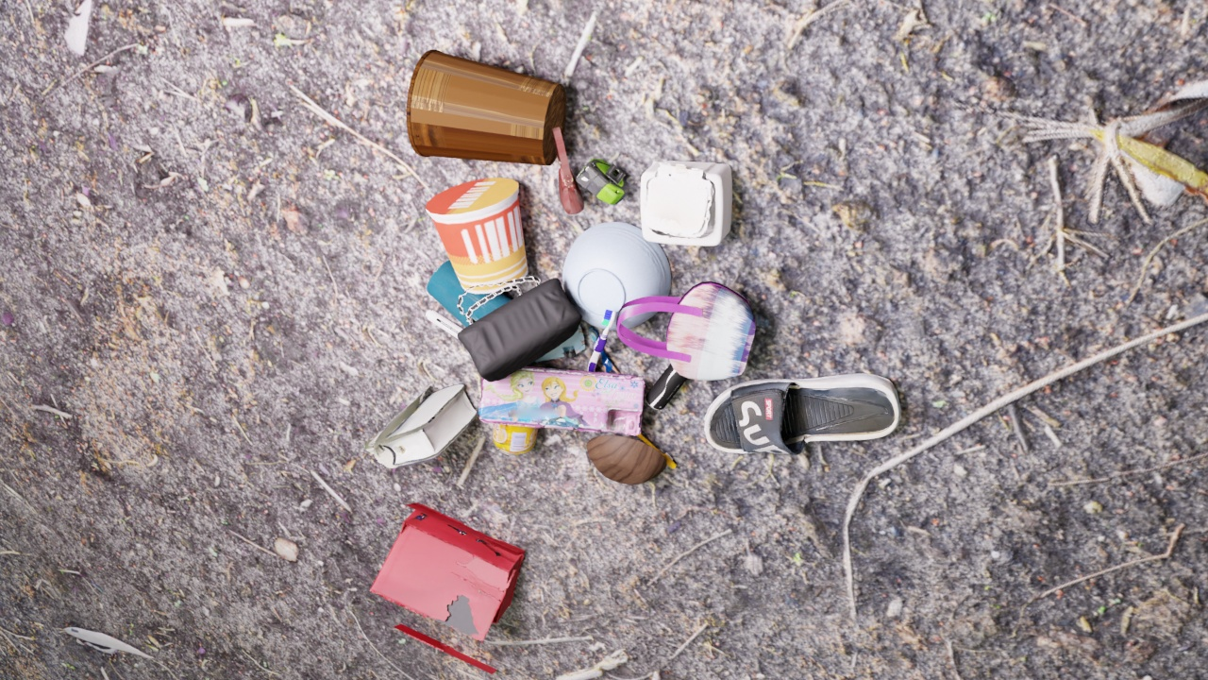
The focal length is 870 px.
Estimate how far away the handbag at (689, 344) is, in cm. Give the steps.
Opposite edges: (615, 331), (755, 331)
Physical size ≈ 17.9 cm
Apparent size = 755 - 615 = 140 px
Distance from the camera = focal length · physical size / apparent size = 870 · 17.9 / 140 = 111.2 cm
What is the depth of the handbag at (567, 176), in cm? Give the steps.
Opposite edges: (552, 128), (578, 213)
Physical size ≈ 11.1 cm
Apparent size = √((578 - 552)² + (213 - 128)²) = 89 px
Distance from the camera = focal length · physical size / apparent size = 870 · 11.1 / 89 = 108.5 cm
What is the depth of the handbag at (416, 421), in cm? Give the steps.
Opposite edges: (379, 462), (466, 386)
Physical size ≈ 17.6 cm
Apparent size = √((466 - 379)² + (462 - 386)²) = 116 px
Distance from the camera = focal length · physical size / apparent size = 870 · 17.6 / 116 = 132.0 cm
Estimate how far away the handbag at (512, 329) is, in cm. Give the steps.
Opposite edges: (473, 362), (574, 302)
Physical size ≈ 15.7 cm
Apparent size = √((574 - 473)² + (362 - 302)²) = 117 px
Distance from the camera = focal length · physical size / apparent size = 870 · 15.7 / 117 = 116.7 cm
